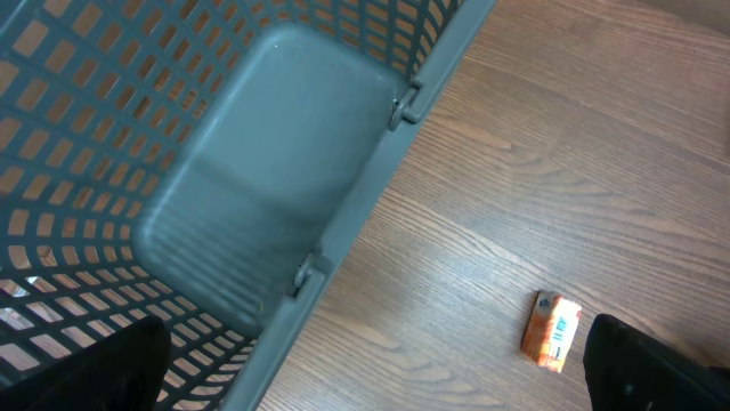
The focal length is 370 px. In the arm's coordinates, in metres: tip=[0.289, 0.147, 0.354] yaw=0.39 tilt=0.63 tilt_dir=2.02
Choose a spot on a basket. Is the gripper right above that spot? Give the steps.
Basket: at (211, 120)
Spot straight below the gripper: (380, 285)
Gap right in the image ≈ -0.214 m
Gap up in the image ≈ 0.206 m
Image right, in the arm's axes = (cos(yaw), sin(yaw)) = (cos(0.39), sin(0.39)) = (0.925, 0.380)
Image up, in the arm's axes = (-sin(yaw), cos(yaw)) = (-0.380, 0.925)
Move = gap right × image right + gap up × image up = -0.214 × (0.925, 0.380) + 0.206 × (-0.380, 0.925) = (-0.276, 0.109) m
Goal = tip + move = (0.289, 0.147) + (-0.276, 0.109) = (0.013, 0.256) m
Distance to move = √((-0.276)² + 0.109²) = 0.297 m
Lined up (within 0.02 m)? 0.297 ≥ 0.02, so no
